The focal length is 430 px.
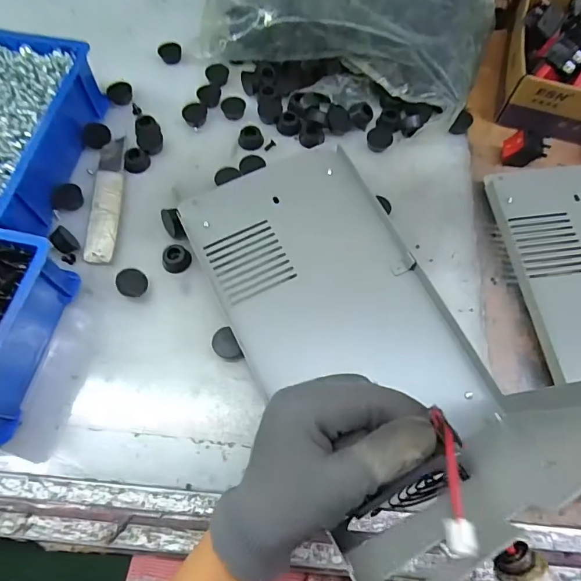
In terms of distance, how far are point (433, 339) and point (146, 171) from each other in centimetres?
30.0

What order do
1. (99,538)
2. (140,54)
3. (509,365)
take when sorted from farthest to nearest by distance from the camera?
(140,54) > (509,365) > (99,538)

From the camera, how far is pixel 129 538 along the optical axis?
0.293 metres

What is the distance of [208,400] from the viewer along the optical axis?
0.329 m

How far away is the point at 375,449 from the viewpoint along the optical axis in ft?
0.702

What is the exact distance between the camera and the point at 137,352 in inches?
13.59

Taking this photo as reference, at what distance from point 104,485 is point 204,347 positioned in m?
0.120

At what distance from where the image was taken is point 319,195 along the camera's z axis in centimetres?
37.2

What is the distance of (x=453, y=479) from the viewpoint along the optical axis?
153mm

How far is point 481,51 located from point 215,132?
265mm

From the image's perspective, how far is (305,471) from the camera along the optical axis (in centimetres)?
22.0

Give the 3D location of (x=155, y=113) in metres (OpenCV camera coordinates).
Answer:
(-0.135, -0.178, 0.431)

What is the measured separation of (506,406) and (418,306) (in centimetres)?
9.4

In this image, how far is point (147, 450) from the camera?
0.316 meters

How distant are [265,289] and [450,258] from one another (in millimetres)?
165

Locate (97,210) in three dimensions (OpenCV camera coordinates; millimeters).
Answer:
(-172, -71, 384)

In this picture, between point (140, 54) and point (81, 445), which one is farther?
point (140, 54)

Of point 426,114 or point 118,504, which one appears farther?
point 426,114

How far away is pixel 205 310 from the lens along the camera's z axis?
0.353m

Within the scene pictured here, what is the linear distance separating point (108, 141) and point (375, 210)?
266mm

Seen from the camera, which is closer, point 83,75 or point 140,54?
point 83,75

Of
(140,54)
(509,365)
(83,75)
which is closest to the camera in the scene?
(509,365)

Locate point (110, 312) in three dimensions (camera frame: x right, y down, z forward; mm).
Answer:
(-149, 18, 354)
